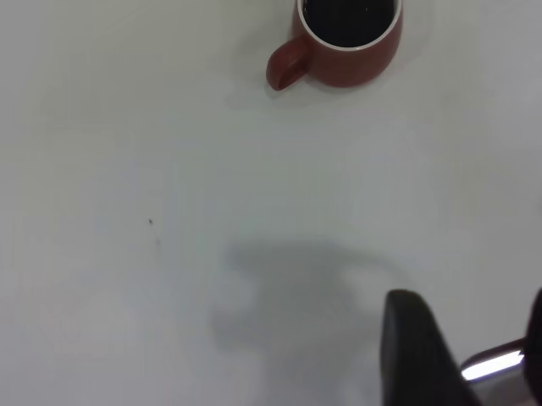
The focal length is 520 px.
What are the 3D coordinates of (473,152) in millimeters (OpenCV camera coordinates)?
(176, -51, 467)

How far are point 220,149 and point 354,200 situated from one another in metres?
0.136

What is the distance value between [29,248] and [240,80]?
262 mm

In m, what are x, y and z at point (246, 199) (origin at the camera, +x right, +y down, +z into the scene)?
(-0.029, -0.009, 0.488)

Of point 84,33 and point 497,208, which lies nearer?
point 497,208

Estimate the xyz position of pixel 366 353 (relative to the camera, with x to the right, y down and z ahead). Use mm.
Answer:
(79, 128, 463)

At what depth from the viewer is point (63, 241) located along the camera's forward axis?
50.6cm

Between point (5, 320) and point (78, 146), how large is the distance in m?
0.182

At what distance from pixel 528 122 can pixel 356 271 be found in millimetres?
201

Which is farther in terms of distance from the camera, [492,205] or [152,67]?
[152,67]

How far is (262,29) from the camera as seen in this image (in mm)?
502

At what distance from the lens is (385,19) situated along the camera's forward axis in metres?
0.402

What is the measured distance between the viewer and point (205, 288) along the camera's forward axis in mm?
485

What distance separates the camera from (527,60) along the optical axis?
469 millimetres

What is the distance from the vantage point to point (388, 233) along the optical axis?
0.469m

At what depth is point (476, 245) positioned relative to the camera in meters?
0.459

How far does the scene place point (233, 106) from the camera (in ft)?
1.633

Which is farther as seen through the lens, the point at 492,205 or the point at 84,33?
the point at 84,33

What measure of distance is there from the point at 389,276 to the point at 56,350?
320 millimetres

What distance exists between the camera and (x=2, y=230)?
0.514 metres

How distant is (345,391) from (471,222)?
187mm
